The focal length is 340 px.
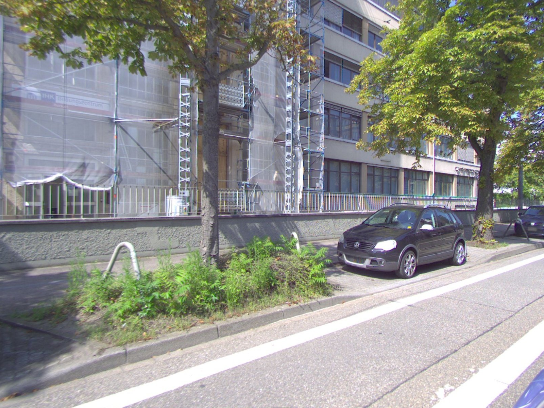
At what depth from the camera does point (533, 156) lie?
21079 mm

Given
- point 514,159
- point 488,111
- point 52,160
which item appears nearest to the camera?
point 488,111

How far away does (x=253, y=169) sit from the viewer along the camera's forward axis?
15.7 m

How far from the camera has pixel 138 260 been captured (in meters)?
7.86

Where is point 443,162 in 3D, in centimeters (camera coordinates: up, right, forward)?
(443, 1883, 3643)

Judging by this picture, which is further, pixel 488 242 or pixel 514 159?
pixel 514 159

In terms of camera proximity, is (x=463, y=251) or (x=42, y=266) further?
(x=463, y=251)

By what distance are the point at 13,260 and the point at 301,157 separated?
12.9 metres

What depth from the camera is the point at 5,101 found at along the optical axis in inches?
404

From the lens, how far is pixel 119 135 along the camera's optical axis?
1282cm

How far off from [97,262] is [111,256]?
0.39 m

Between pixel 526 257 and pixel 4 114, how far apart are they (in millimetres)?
16523

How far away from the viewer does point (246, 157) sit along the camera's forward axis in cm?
1572

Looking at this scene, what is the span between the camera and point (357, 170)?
27.9m

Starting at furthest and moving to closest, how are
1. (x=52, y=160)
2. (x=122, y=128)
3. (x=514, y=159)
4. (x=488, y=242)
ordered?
(x=514, y=159) > (x=122, y=128) > (x=52, y=160) > (x=488, y=242)

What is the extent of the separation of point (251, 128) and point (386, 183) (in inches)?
763

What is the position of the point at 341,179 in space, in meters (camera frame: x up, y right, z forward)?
(1.91, 5.56, 26.65)

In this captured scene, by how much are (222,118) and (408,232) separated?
446 cm

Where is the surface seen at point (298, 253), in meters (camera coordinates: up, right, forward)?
(-1.28, 0.72, 9.16)

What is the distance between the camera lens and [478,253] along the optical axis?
31.4 feet

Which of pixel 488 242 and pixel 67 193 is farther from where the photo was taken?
pixel 67 193

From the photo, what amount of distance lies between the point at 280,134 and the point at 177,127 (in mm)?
6060

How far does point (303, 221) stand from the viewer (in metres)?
11.5
